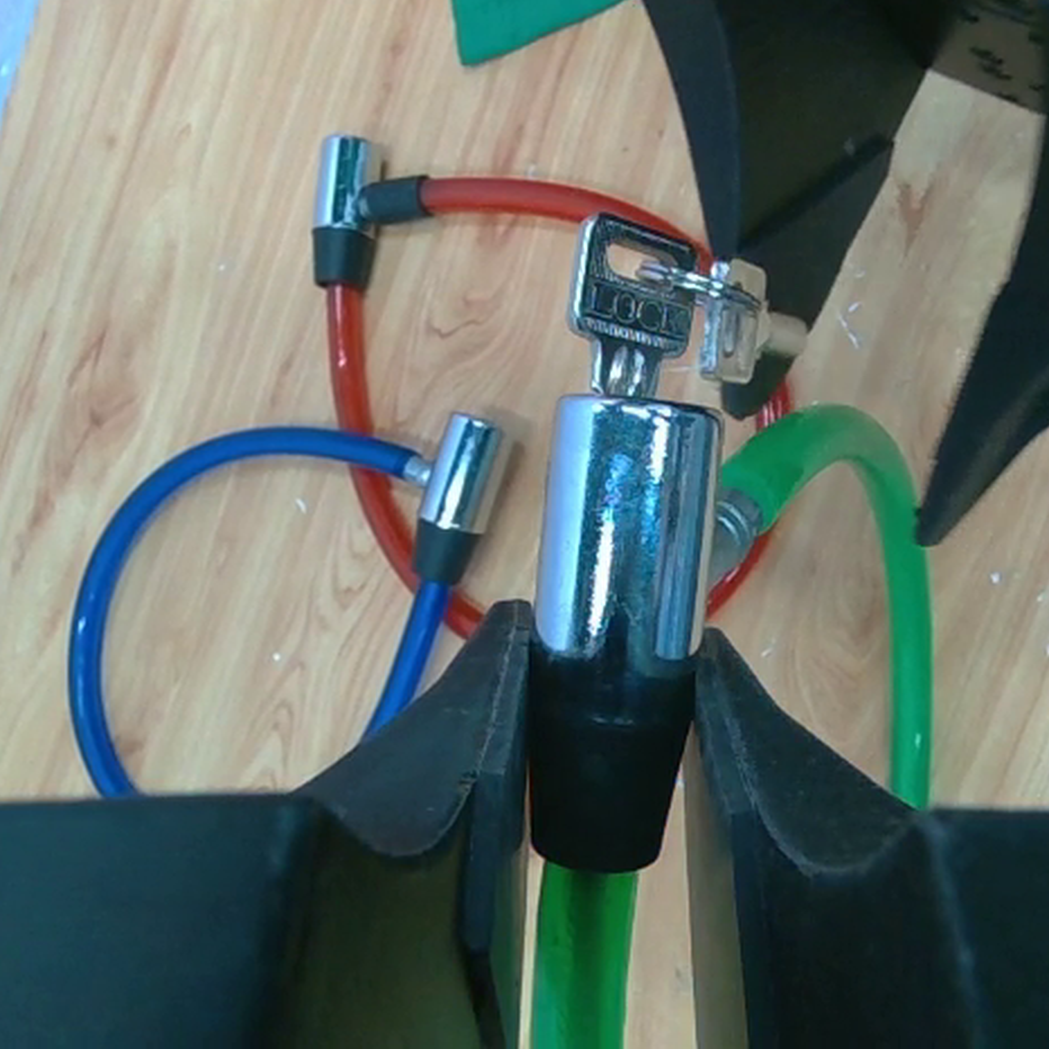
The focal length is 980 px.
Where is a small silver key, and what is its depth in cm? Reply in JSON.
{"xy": [631, 316], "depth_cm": 12.2}
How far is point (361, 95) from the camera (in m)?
0.422
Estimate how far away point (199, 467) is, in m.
0.418
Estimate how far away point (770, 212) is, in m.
0.171
